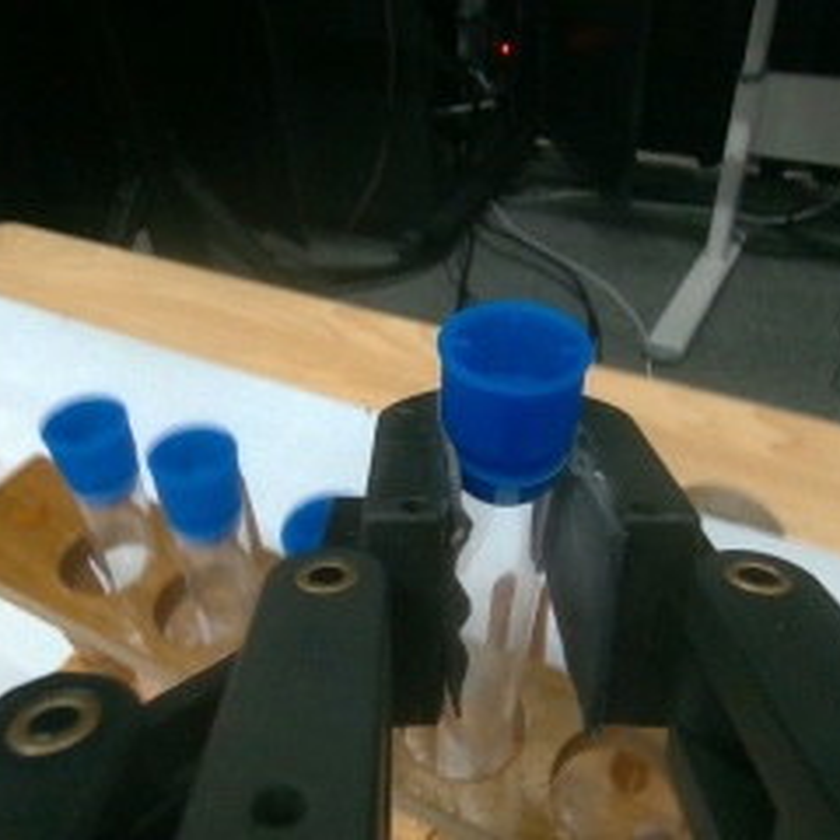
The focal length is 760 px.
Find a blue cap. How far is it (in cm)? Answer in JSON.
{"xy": [512, 344], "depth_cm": 7.1}
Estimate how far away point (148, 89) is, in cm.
137.8
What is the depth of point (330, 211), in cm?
157.2
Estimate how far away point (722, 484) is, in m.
0.32
